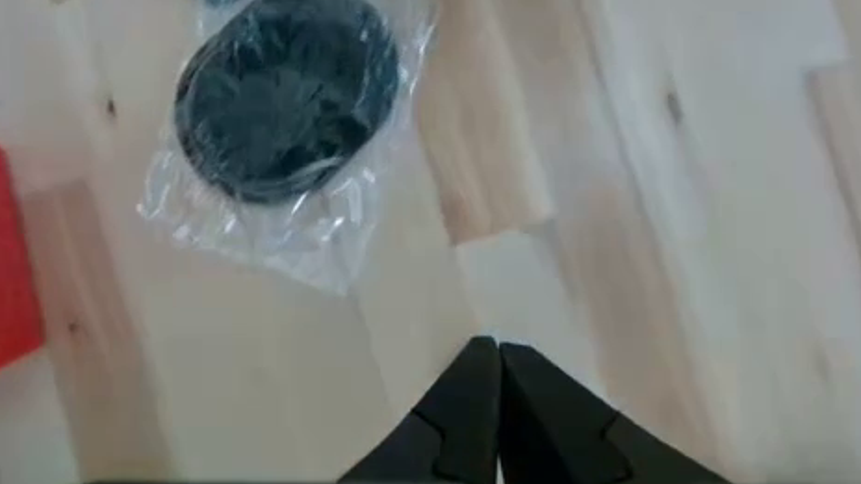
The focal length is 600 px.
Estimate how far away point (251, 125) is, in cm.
24.6
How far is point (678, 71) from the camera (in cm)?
24.4
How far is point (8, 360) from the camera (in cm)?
22.5
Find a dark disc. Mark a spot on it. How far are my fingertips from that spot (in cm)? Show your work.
Where the fingertips would meet: at (499, 361), depth ≈ 10.9 cm
Dark disc: at (288, 80), depth ≈ 24.6 cm
Ahead = object depth - fingertip depth = 24.6 - 10.9 = 13.7 cm
Right of the fingertips ≈ -7.3 cm
Down from the fingertips ≈ -9.2 cm
Total distance = √(ahead² + right² + down²) = √(13.7² + (-7.3)² + (-9.2)²) = 18.0 cm
